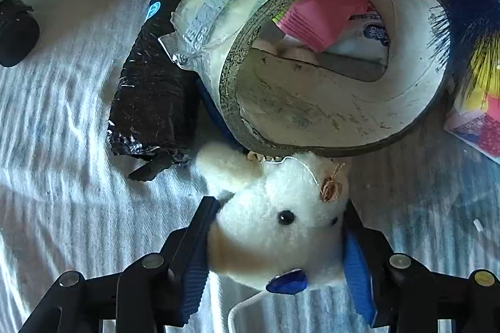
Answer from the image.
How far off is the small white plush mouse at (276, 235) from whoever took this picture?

around 0.095 metres

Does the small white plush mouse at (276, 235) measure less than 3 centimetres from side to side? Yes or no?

no

